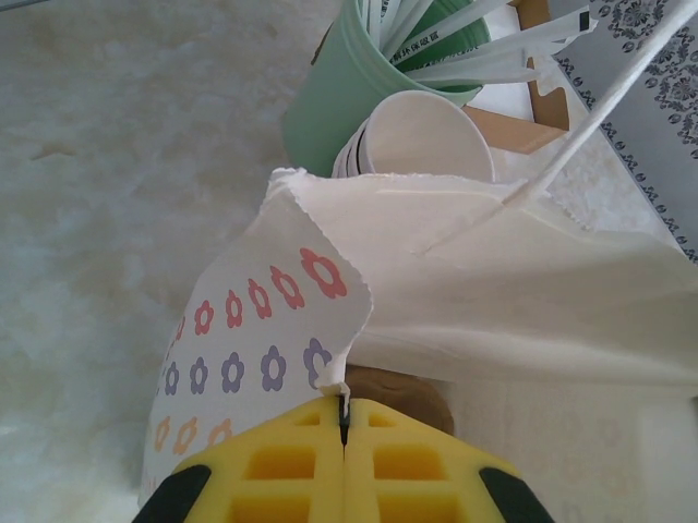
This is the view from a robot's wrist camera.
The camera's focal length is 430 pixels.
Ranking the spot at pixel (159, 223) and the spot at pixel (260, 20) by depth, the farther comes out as the spot at pixel (260, 20).
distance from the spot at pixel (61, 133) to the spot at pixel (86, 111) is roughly 26 mm
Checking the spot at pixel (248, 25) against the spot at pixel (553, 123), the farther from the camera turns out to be the spot at pixel (553, 123).
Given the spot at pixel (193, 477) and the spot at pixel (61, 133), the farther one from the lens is the spot at pixel (61, 133).
